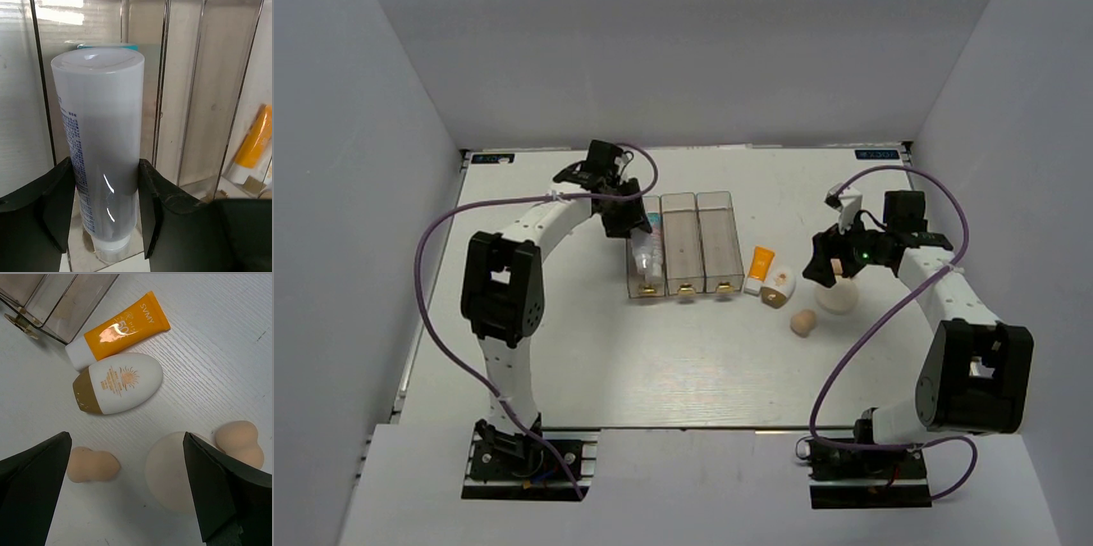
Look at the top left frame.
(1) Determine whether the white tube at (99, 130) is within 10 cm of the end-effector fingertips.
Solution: yes
